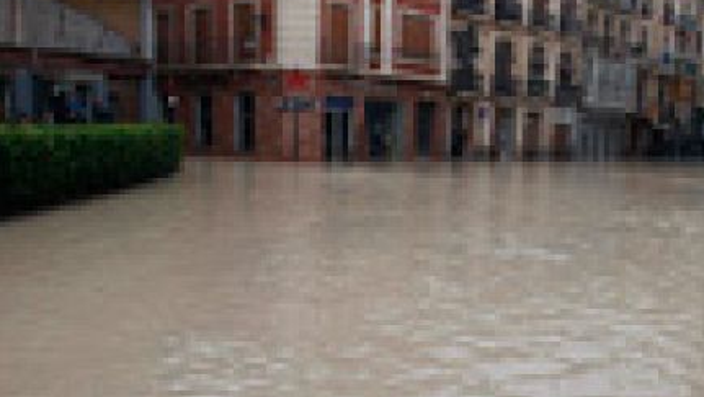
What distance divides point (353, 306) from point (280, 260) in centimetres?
243

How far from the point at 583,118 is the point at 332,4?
2277cm

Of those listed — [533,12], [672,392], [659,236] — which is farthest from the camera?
[533,12]

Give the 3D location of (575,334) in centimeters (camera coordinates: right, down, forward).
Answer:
(189, 114, 612)

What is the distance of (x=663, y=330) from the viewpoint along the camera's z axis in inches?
247

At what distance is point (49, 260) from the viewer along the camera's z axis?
29.3ft

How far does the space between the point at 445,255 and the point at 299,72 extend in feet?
70.4

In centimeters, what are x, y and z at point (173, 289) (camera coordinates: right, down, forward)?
(-175, 91, 755)

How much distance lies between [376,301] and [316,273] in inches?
56.7

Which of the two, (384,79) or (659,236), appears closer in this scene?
(659,236)

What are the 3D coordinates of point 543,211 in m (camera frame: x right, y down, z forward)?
(3.99, 0.27, 15.31)

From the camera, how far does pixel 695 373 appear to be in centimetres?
516

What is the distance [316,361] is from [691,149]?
2214 inches

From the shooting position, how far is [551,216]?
1451 centimetres

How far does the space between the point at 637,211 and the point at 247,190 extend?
351 inches

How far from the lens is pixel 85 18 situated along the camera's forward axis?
78.4 ft

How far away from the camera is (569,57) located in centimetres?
4451

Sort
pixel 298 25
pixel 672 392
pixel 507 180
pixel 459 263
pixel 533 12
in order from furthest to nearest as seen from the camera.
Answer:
pixel 533 12 → pixel 298 25 → pixel 507 180 → pixel 459 263 → pixel 672 392

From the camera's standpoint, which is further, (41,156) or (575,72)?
(575,72)

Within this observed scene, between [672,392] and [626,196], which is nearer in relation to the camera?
[672,392]

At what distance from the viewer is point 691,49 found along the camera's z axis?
56.7 m

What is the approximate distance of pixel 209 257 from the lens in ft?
30.6

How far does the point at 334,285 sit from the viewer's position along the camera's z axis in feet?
25.7
